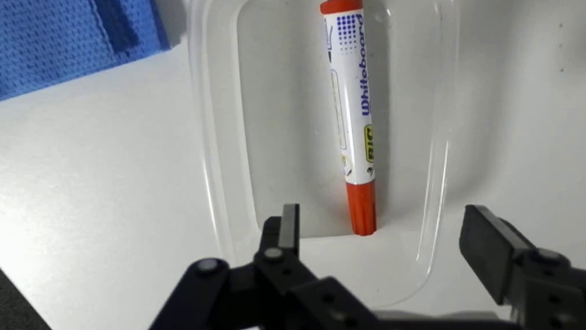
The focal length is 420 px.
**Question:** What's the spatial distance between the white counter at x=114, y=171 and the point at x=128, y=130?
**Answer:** about 27 mm

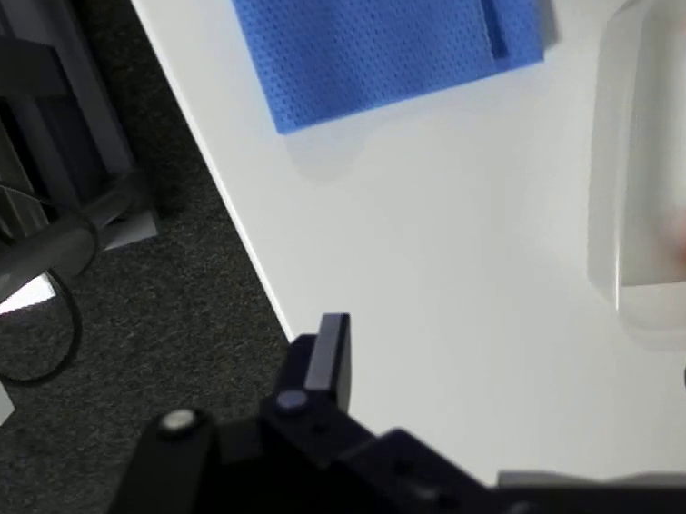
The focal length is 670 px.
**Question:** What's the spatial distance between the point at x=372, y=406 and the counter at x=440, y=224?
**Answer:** about 103 mm

